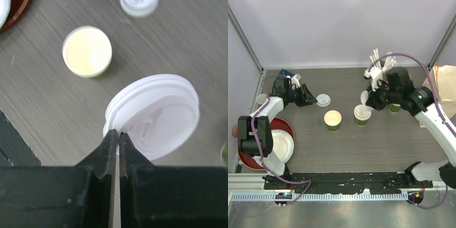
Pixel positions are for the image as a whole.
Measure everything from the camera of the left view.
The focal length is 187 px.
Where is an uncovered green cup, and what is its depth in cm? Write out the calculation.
Position in the image: (87, 51)
Opposite edges: (87, 26), (87, 77)
Apparent size = 77 − 26 = 51 px
True size ≈ 9.5 cm
Distance from the camera = focal length × true size / apparent size = 187 × 9.5 / 51 = 34.8 cm
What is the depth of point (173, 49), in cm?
43.3
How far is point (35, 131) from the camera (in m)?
0.447
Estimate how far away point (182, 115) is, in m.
0.147
